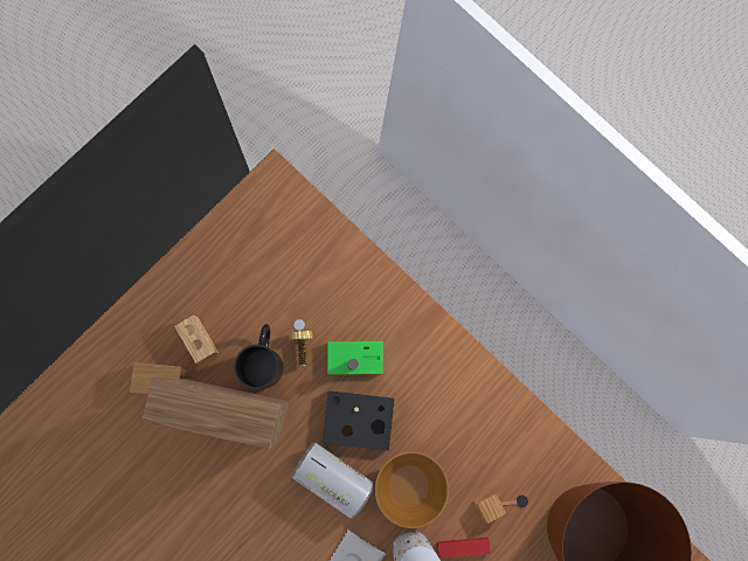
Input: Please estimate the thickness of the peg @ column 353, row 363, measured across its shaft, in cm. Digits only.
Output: 1.7
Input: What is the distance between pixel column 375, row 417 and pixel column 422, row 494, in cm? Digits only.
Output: 15.0
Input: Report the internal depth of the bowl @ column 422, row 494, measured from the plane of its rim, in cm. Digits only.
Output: 4.6
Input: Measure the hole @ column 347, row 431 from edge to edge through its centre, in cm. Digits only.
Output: 1.9
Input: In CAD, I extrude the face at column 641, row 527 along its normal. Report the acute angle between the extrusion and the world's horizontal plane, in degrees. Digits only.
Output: 11
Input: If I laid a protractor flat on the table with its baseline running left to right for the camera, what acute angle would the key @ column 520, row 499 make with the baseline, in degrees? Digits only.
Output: 13
